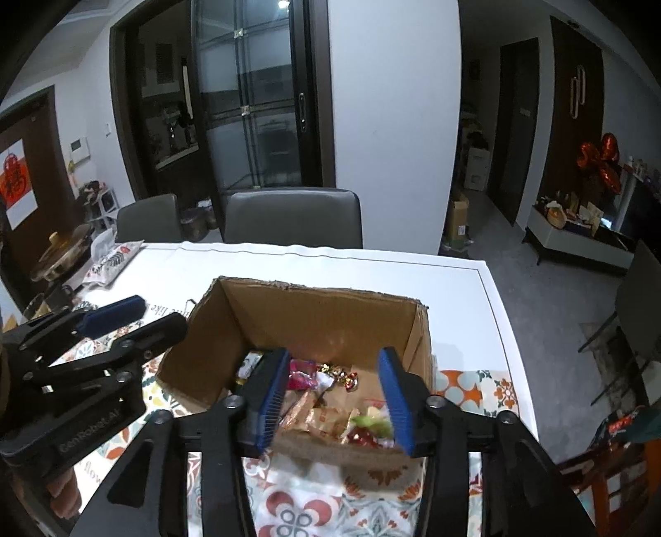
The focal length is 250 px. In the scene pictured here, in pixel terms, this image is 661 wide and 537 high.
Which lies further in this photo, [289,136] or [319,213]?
[289,136]

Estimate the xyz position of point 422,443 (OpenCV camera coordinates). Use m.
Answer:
(0.028, 0.050, 0.066)

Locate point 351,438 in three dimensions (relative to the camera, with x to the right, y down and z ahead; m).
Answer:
(0.019, 0.174, 0.250)

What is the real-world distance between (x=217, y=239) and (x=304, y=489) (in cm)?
215.2

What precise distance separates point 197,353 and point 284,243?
1.400ft

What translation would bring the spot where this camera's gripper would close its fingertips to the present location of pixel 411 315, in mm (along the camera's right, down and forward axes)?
(76, -5, 118)

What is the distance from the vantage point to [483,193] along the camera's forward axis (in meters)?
2.809

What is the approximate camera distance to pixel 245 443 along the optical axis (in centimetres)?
6.4

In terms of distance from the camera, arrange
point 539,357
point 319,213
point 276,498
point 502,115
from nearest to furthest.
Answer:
1. point 276,498
2. point 319,213
3. point 539,357
4. point 502,115

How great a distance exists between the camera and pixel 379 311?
0.253 meters

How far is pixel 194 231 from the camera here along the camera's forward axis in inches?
78.16

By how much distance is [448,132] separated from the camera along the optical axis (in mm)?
943

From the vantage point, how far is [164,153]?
2014 mm

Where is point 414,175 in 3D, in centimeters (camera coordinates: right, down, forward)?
(39.3, -53.3, 112.4)

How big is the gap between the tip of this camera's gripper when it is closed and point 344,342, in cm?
17.5

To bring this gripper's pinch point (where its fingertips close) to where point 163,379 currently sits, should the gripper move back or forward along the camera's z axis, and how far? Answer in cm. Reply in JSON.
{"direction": "forward", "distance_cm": 5.2}

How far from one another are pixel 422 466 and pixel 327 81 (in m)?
1.307

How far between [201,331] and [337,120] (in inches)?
44.14

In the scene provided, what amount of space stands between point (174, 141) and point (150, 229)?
2290 mm

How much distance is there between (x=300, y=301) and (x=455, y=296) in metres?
0.318

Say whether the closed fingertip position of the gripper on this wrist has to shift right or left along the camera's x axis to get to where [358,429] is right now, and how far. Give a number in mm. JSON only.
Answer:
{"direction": "right", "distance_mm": 26}

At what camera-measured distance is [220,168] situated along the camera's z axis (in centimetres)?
134.8

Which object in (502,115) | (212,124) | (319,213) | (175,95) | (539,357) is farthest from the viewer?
(502,115)

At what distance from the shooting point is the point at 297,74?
921mm

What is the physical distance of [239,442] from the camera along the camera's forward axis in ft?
0.212

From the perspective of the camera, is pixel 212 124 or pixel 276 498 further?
pixel 212 124
